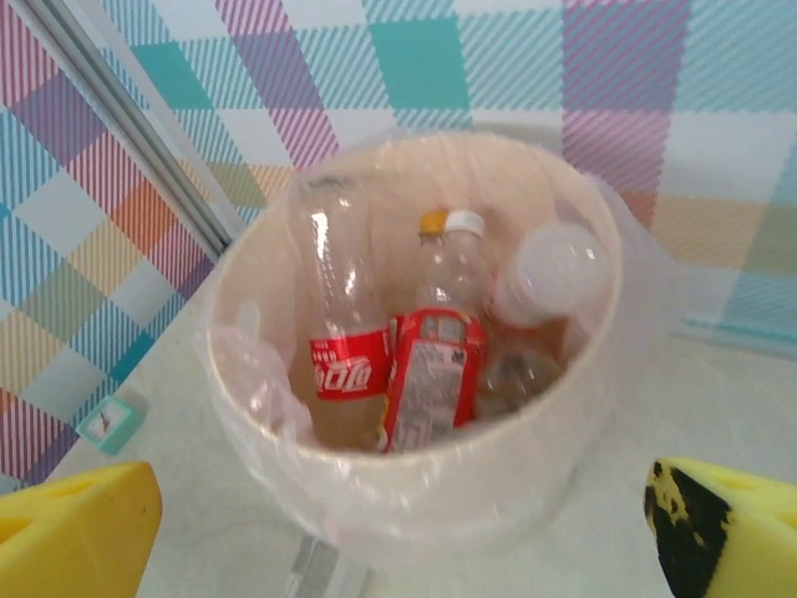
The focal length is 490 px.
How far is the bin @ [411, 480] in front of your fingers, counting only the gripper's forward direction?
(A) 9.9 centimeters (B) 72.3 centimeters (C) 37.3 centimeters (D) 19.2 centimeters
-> (A)
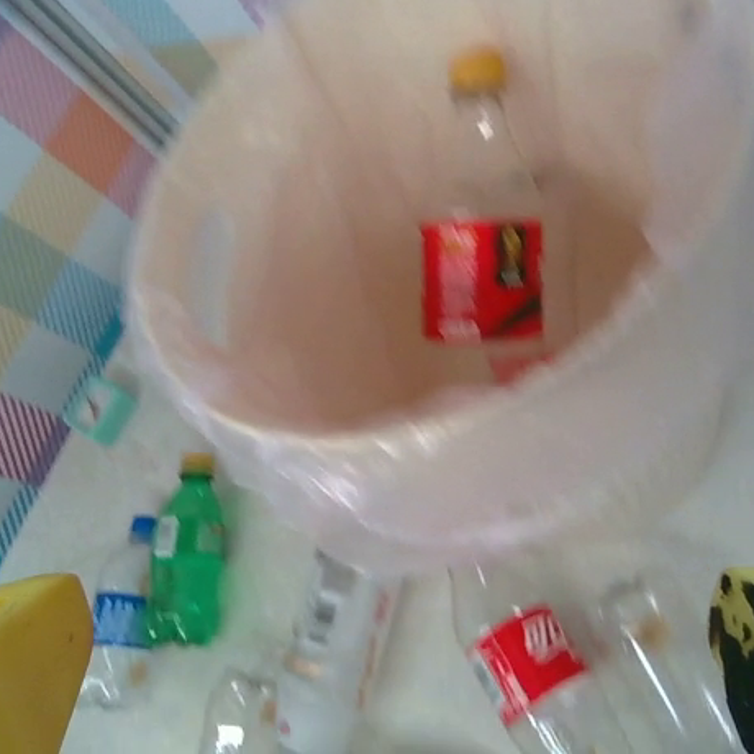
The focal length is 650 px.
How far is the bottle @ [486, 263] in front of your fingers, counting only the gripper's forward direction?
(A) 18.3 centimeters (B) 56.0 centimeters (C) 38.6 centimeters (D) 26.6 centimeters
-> (D)
